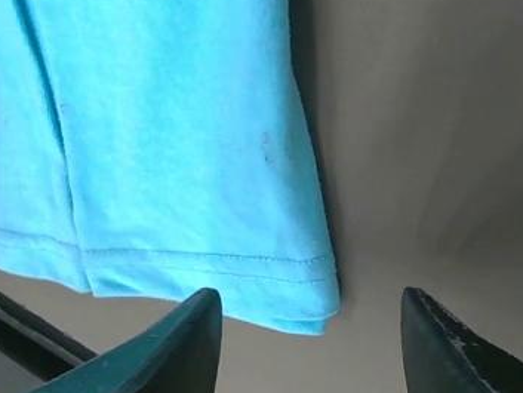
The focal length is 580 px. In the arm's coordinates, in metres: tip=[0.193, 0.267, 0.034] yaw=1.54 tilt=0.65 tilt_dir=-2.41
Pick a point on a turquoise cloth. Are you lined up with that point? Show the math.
Turquoise cloth: at (73, 60)
Where the gripper would land if lowered vertically: (349, 260)
Gap right in the image ~ -0.094 m
Gap up in the image ~ 0.050 m
Image right, in the arm's axes = (cos(yaw), sin(yaw)) = (cos(1.54), sin(1.54)) = (0.031, 1.000)
Image up, in the arm's axes = (-sin(yaw), cos(yaw)) = (-1.000, 0.031)
Move = gap right * image right + gap up * image up = -0.094 * (0.031, 1.000) + 0.050 * (-1.000, 0.031) = (-0.053, -0.092) m
Target = tip + move = (0.193, 0.267) + (-0.053, -0.092) = (0.140, 0.175) m
Length of the move = sqrt((-0.053)**2 + (-0.092)**2) = 0.106 m
Lined up (within 0.02 m)? 0.106 >= 0.02, so no
